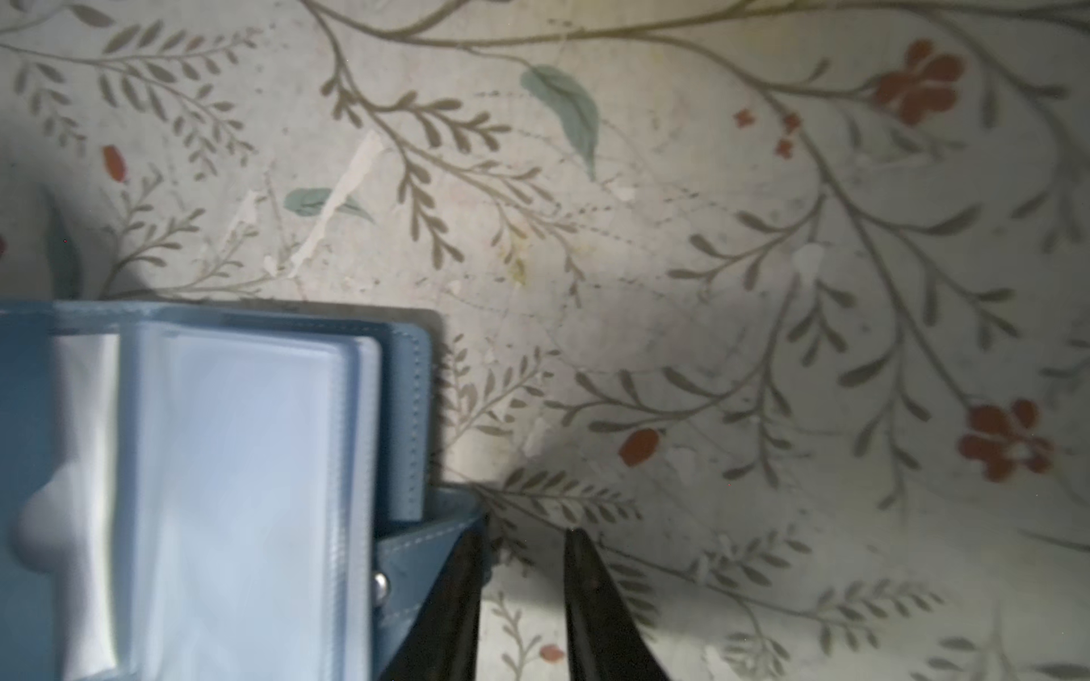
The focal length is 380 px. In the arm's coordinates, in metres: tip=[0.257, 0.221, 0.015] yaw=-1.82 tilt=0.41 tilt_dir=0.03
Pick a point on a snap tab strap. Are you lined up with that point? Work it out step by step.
Snap tab strap: pixel (424, 547)
Going straight down, the gripper lands at: (533, 538)
Gap right in the picture ≈ -0.025 m
Gap up in the picture ≈ 0.002 m
Picture right, in the arm's axes = (cos(yaw), sin(yaw)) = (cos(-1.82), sin(-1.82)) = (-0.247, -0.969)
Picture up, in the arm's axes = (-sin(yaw), cos(yaw)) = (0.969, -0.247)
Move = gap right * picture right + gap up * picture up = -0.025 * (-0.247, -0.969) + 0.002 * (0.969, -0.247) = (0.008, 0.024) m
New position = tip + move = (0.257, 0.221) + (0.008, 0.024) = (0.265, 0.245) m
Length of the move = sqrt(0.008^2 + 0.024^2) = 0.025 m
Lined up (within 0.02 m)? 0.025 >= 0.02, so no
